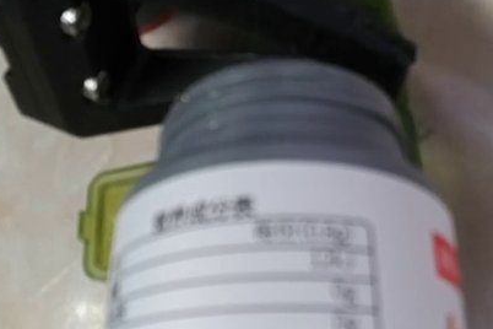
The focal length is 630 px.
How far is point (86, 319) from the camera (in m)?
0.164
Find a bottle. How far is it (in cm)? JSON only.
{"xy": [286, 253], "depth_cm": 6.6}
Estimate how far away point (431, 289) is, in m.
0.070
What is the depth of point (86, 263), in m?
0.143
